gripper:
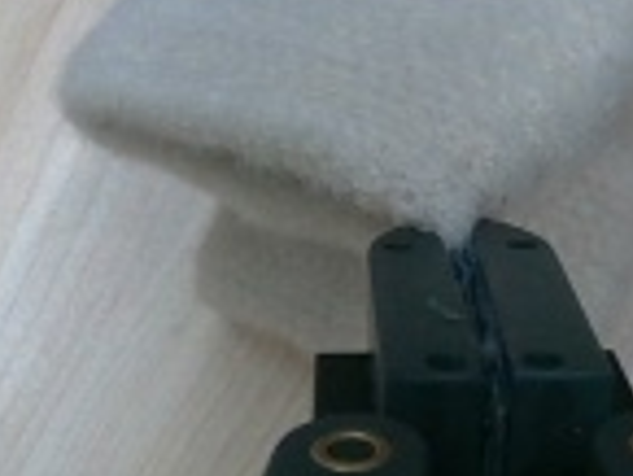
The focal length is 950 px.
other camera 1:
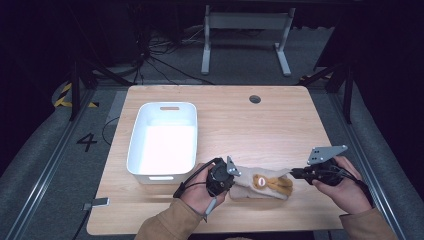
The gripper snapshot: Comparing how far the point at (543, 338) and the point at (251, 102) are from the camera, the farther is the point at (251, 102).
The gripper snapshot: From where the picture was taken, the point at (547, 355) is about 8.4 cm away.
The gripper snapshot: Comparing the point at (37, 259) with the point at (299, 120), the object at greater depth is the point at (37, 259).
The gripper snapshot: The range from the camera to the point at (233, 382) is 17.7 cm.
